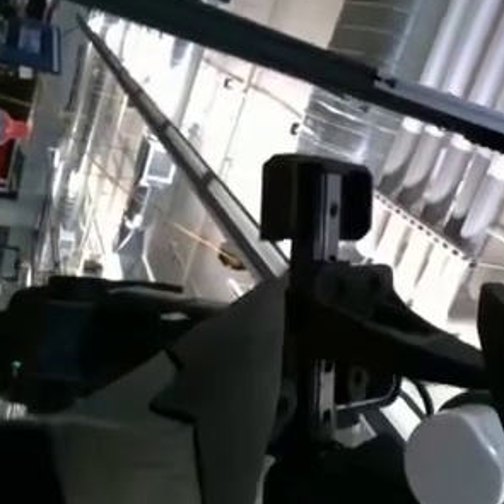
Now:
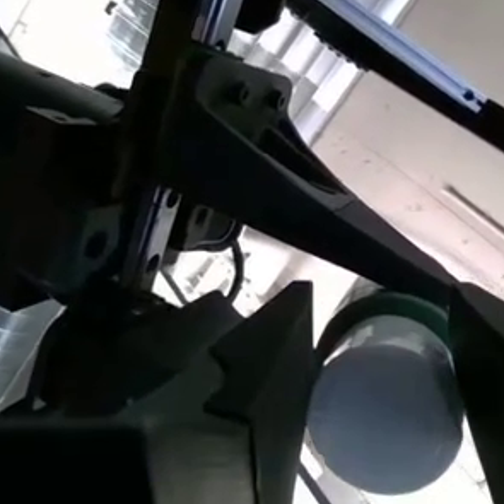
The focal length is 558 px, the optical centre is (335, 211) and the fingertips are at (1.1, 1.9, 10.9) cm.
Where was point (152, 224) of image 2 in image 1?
[319, 387]
